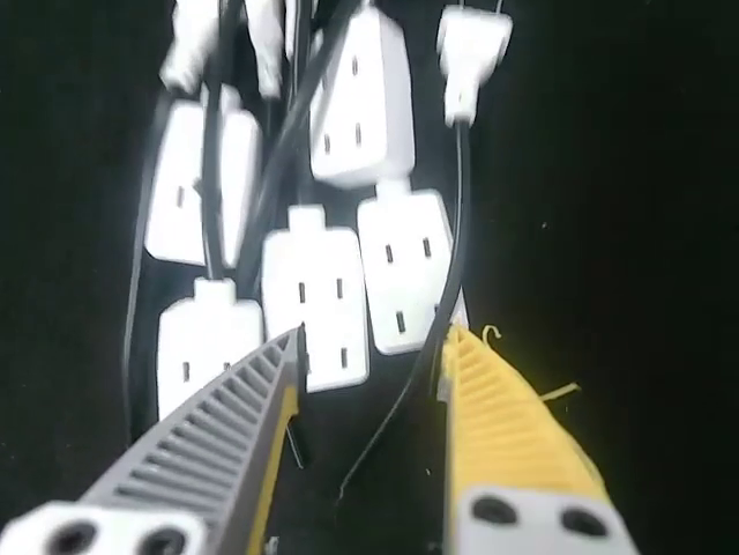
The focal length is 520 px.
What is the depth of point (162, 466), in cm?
8.5
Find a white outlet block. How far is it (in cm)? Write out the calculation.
Location: (312, 263)
Edges: (304, 206), (323, 389)
Span in pixels = √((323 − 304)² + (389 − 206)²) = 184 px
True span ≈ 5.7 cm
Distance = focal length × true span ÷ span in pixels = 520 × 5.7 ÷ 184 = 16.1 cm
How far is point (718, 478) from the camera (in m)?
0.176
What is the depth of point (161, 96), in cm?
19.0
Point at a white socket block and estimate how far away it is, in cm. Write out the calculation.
Location: (363, 143)
Edges: (315, 96), (410, 96)
Span in pixels = 410 − 315 = 95 px
True span ≈ 3.1 cm
Distance = focal length × true span ÷ span in pixels = 520 × 3.1 ÷ 95 = 17.0 cm
